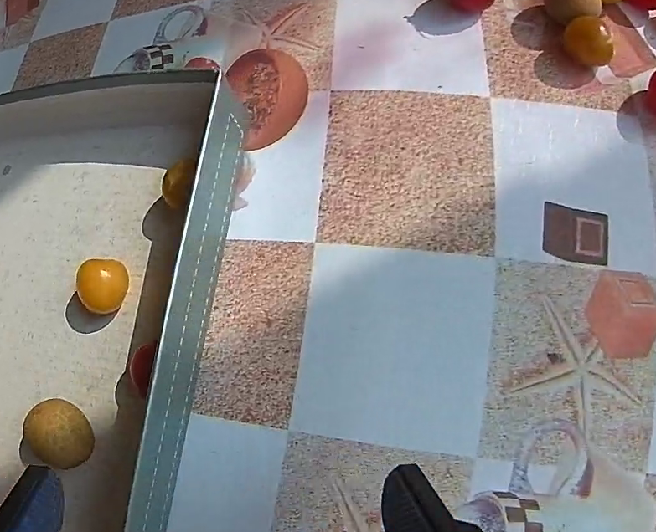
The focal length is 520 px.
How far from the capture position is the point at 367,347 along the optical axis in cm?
17.0

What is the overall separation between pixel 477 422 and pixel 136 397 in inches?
4.80

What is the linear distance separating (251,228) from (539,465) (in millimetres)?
131

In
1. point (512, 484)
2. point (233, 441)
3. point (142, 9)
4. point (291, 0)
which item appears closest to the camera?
point (512, 484)

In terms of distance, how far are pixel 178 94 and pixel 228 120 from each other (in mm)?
28

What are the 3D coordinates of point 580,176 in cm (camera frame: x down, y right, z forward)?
(-3.5, 9.4, 17.3)

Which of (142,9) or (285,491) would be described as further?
(142,9)

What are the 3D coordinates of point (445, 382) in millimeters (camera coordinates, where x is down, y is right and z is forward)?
(37, 39, 162)

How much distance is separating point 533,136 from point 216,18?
0.154 m

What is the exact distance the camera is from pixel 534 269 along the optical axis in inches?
6.57

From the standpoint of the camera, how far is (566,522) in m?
0.141

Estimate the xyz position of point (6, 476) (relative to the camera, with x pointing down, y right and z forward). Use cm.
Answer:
(8.8, -13.5, 17.5)

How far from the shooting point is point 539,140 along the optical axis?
18.0 cm

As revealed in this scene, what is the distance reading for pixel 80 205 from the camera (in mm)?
207

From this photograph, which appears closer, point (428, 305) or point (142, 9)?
point (428, 305)

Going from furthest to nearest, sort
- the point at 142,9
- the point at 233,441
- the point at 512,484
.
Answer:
the point at 142,9 > the point at 233,441 > the point at 512,484

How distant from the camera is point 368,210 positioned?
184 mm

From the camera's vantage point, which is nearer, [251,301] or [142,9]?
[251,301]

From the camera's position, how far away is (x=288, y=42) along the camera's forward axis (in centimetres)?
21.4

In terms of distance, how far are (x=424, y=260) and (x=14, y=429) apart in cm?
17.9

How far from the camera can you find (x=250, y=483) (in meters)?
0.163

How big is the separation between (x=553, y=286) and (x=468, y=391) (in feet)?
0.151

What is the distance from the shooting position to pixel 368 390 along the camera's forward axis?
0.544ft
